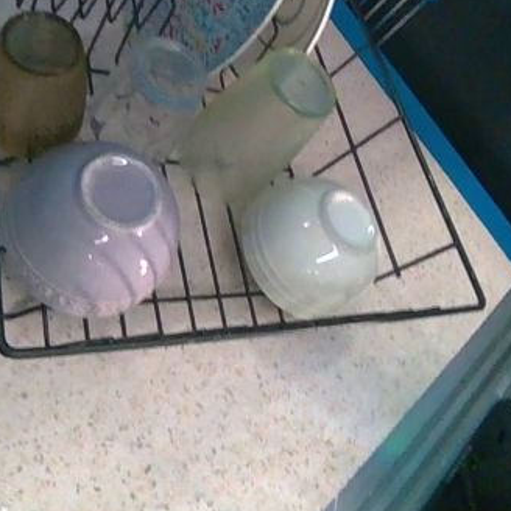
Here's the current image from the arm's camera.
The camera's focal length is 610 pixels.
Input: If the gripper and the brown cup at <39, 80> were listed in the camera's left-to-right order, would the brown cup at <39, 80> come last?
Output: No.
Input: Which edge of the brown cup at <39, 80>, left or right as the camera sees it, should a person grab to hold it at the end nearest the gripper?
Output: Right.
